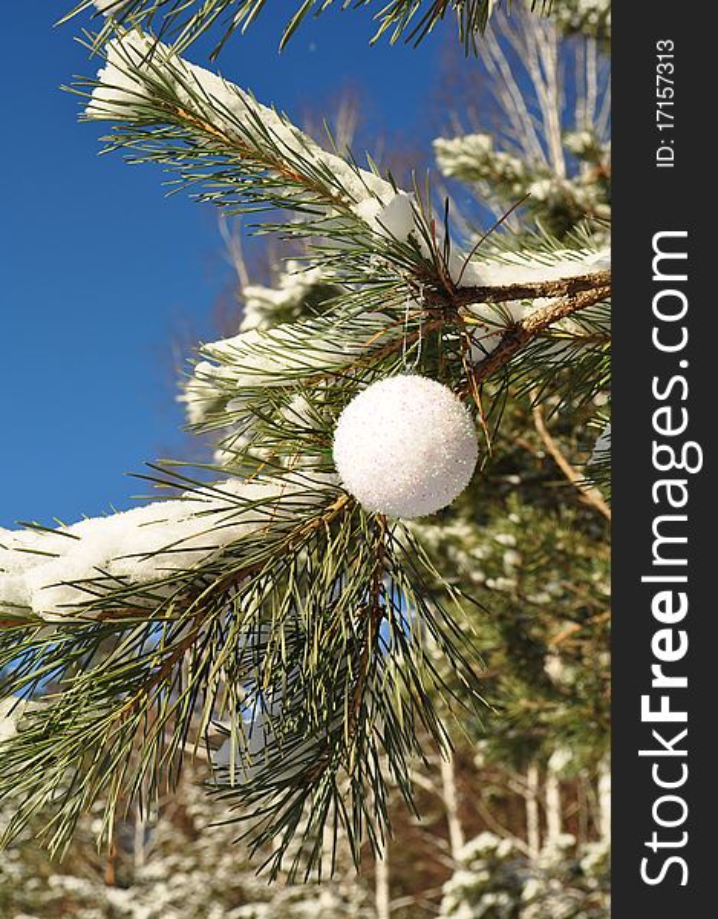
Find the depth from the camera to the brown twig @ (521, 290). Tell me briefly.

I'd estimate 31.5 inches.

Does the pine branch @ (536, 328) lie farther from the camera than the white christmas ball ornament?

yep

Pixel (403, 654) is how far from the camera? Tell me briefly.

31.3 inches or so.

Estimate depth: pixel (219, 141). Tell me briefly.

It's roughly 32.5 inches from the lens.

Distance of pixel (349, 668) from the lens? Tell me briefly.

Close to 31.1 inches.

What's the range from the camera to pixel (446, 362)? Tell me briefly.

Depth: 31.6 inches.

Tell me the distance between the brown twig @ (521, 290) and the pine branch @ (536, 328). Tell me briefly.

That's roughly 0.9 inches.

